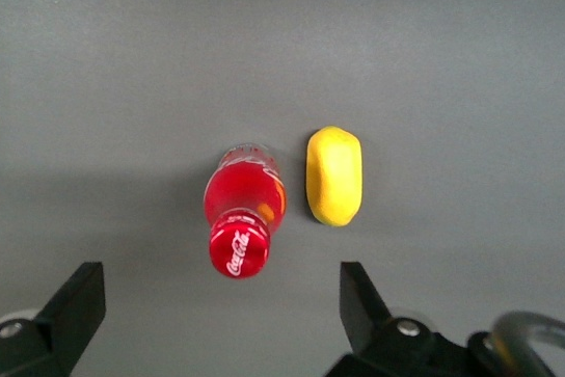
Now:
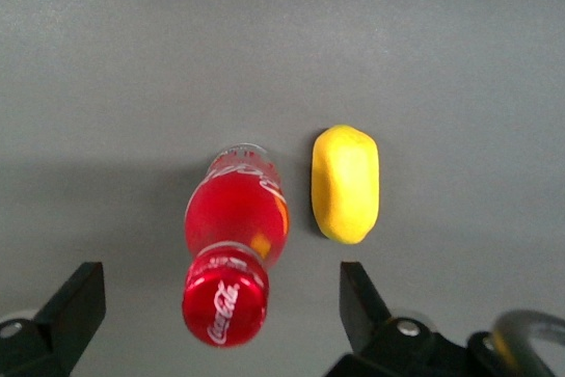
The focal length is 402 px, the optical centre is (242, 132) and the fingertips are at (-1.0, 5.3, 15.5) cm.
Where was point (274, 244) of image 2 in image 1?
[275, 214]
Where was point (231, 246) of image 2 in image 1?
[242, 210]
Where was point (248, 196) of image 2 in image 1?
[254, 178]
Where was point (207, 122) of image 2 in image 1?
[218, 124]
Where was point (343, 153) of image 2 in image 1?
[332, 149]
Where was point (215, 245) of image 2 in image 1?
[231, 210]
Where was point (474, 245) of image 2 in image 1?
[445, 230]
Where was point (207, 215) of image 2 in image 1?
[222, 192]
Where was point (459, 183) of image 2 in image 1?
[432, 177]
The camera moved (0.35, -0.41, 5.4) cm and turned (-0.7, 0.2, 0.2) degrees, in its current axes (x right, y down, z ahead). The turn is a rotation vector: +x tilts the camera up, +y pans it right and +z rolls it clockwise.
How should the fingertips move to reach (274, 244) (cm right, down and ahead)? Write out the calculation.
Same point in image 1: (275, 214)
Lens distortion: small
Without the rotation = (275, 214) rotated by (0.7, -0.2, -0.2) degrees = (274, 209)
Shift in y = 209 − 244 = -35 px
Pixels from centre = 209 − 132 = 77 px
Depth = (focal length × move down − pixels from centre × move ahead) ÷ shift = (402 × (-0.41) − 77 × 5.4) ÷ (-35) = (-164.82 − 415.8) ÷ (-35) = -580.62 ÷ (-35) = 16.6 cm
Right of the camera = (x − centre x) × depth ÷ focal length = (274 − 242) × 16.6 ÷ 402 = 1.3 cm
Down from the camera = (y − centre y) × depth ÷ focal length = (244 − 132) × 16.6 ÷ 402 = 4.6 cm
From the fingertips = (right, down, depth) − fingertips = (1.3, 4.6, 16.6) − (-1.0, 5.3, 15.5) = (2.3, -0.7, 1.1) cm
Between the fingers? maybe
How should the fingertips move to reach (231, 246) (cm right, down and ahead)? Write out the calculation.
Same point in image 1: (242, 210)
Lens distortion: small
Without the rotation = (242, 210) rotated by (0.7, -0.2, -0.2) degrees = (241, 205)
Shift in y = 205 − 246 = -41 px
Pixels from centre = 205 − 132 = 73 px
Depth = (focal length × move down − pixels from centre × move ahead) ÷ shift = (402 × (-0.41) − 73 × 5.4) ÷ (-41) = (-164.82 − 394.2) ÷ (-41) = -559.02 ÷ (-41) = 13.6 cm
Right of the camera = (x − centre x) × depth ÷ focal length = (231 − 242) × 13.6 ÷ 402 = -0.4 cm
Down from the camera = (y − centre y) × depth ÷ focal length = (246 − 132) × 13.6 ÷ 402 = 3.9 cm
From the fingertips = (right, down, depth) − fingertips = (-0.4, 3.9, 13.6) − (-1.0, 5.3, 15.5) = (0.6, -1.4, -1.9) cm
Between the fingers? maybe
